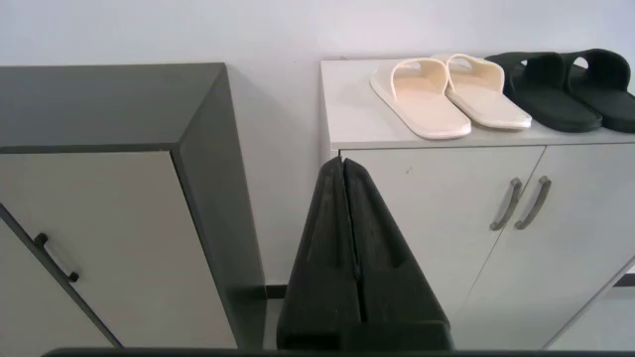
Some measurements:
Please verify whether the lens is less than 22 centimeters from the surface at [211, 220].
No

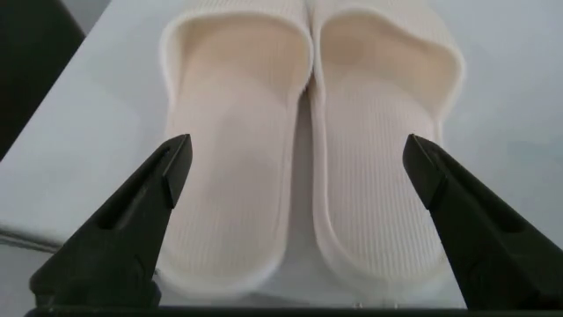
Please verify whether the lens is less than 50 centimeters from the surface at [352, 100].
Yes

